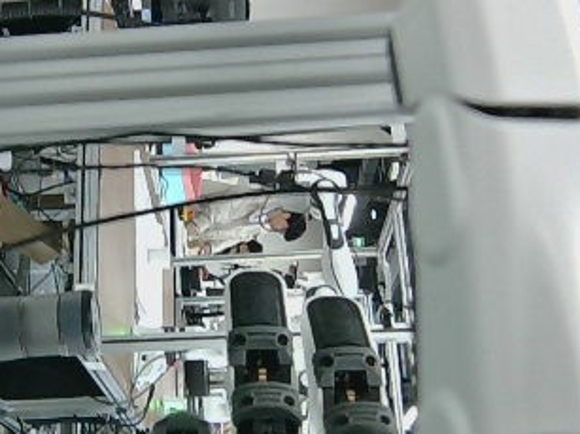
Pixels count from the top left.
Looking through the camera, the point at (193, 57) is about 51.4 centimeters away.
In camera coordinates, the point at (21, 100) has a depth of 50.4 centimeters.
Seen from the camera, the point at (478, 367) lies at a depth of 11.4 centimeters.
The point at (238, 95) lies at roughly 51.0 centimeters from the camera.
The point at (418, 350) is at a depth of 12.4 centimeters.
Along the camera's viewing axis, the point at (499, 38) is 12.2 centimeters out.
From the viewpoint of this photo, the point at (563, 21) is 12.6 centimeters away.
